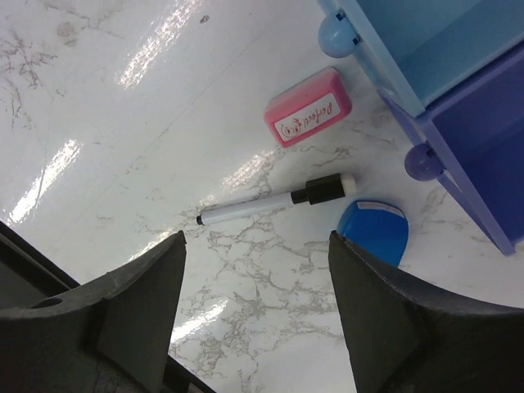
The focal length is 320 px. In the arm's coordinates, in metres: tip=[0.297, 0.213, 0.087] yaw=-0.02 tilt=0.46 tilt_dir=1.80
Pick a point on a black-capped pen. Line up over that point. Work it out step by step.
Black-capped pen: pixel (278, 201)
Where the gripper would land: (270, 182)
Offset right in the image ≈ 0.006 m
Offset up in the image ≈ -0.011 m
Image right, in the arm's axes = (cos(yaw), sin(yaw)) = (cos(-0.02), sin(-0.02)) = (1.000, -0.020)
Image up, in the arm's axes = (-sin(yaw), cos(yaw)) = (0.020, 1.000)
Move = offset right * image right + offset up * image up = 0.006 * (1.000, -0.020) + (-0.011) * (0.020, 1.000) = (0.006, -0.011) m
New position = tip + move = (0.297, 0.213) + (0.006, -0.011) = (0.303, 0.202) m
Length of the move = sqrt(0.006^2 + (-0.011)^2) = 0.013 m
Lined up already (within 0.02 m)? 0.013 < 0.02, so yes
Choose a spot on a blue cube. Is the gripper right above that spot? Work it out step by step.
Blue cube: pixel (374, 230)
Where the gripper would land: (270, 182)
Offset right in the image ≈ 0.067 m
Offset up in the image ≈ -0.022 m
Image right, in the arm's axes = (cos(yaw), sin(yaw)) = (cos(-0.02), sin(-0.02)) = (1.000, -0.020)
Image up, in the arm's axes = (-sin(yaw), cos(yaw)) = (0.020, 1.000)
Move = offset right * image right + offset up * image up = 0.067 * (1.000, -0.020) + (-0.022) * (0.020, 1.000) = (0.067, -0.023) m
New position = tip + move = (0.297, 0.213) + (0.067, -0.023) = (0.364, 0.190) m
Length of the move = sqrt(0.067^2 + (-0.023)^2) = 0.071 m
Lined up (within 0.02 m)? 0.071 >= 0.02, so no
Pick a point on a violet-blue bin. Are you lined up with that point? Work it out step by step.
Violet-blue bin: pixel (483, 147)
Where the gripper would land: (270, 182)
Offset right in the image ≈ 0.124 m
Offset up in the image ≈ 0.031 m
Image right, in the arm's axes = (cos(yaw), sin(yaw)) = (cos(-0.02), sin(-0.02)) = (1.000, -0.020)
Image up, in the arm's axes = (-sin(yaw), cos(yaw)) = (0.020, 1.000)
Move = offset right * image right + offset up * image up = 0.124 * (1.000, -0.020) + 0.031 * (0.020, 1.000) = (0.125, 0.029) m
New position = tip + move = (0.297, 0.213) + (0.125, 0.029) = (0.422, 0.242) m
Length of the move = sqrt(0.125^2 + 0.029^2) = 0.128 m
Lined up (within 0.02 m)? 0.128 >= 0.02, so no
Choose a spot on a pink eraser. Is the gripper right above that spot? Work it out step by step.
Pink eraser: pixel (309, 107)
Where the gripper would land: (270, 182)
Offset right in the image ≈ 0.022 m
Offset up in the image ≈ 0.058 m
Image right, in the arm's axes = (cos(yaw), sin(yaw)) = (cos(-0.02), sin(-0.02)) = (1.000, -0.020)
Image up, in the arm's axes = (-sin(yaw), cos(yaw)) = (0.020, 1.000)
Move = offset right * image right + offset up * image up = 0.022 * (1.000, -0.020) + 0.058 * (0.020, 1.000) = (0.023, 0.058) m
New position = tip + move = (0.297, 0.213) + (0.023, 0.058) = (0.320, 0.271) m
Length of the move = sqrt(0.023^2 + 0.058^2) = 0.062 m
Lined up (within 0.02 m)? 0.062 >= 0.02, so no
